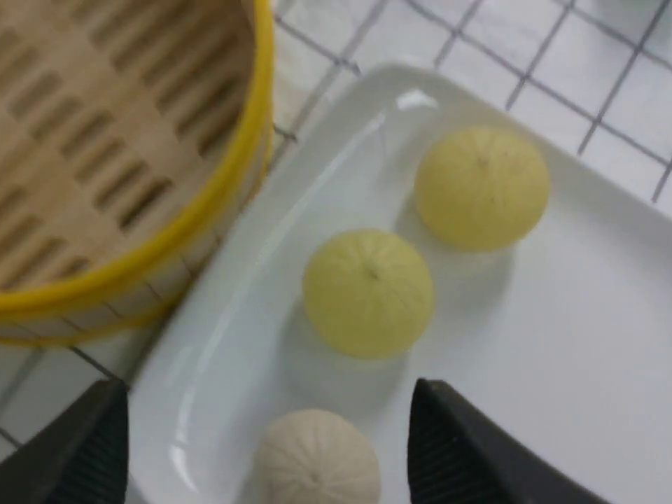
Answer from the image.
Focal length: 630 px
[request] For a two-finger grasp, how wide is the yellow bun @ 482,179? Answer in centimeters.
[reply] 5.5 cm.
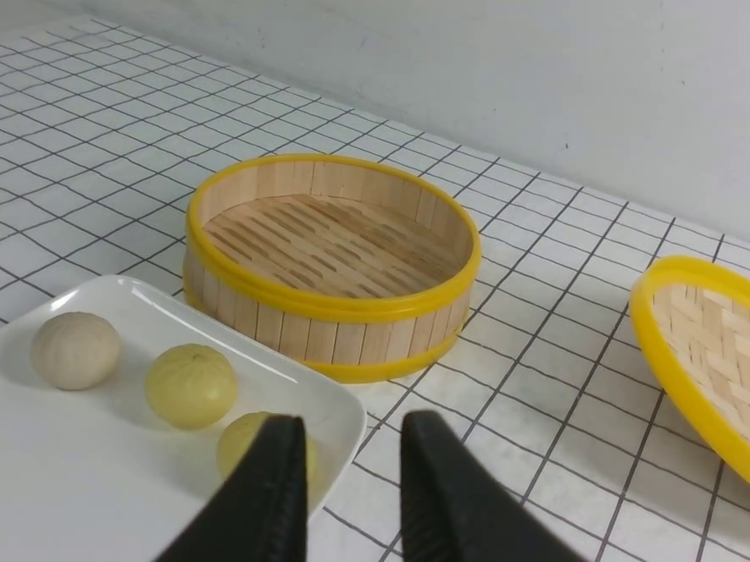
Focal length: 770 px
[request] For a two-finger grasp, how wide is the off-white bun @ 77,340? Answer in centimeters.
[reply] 5.3 cm.
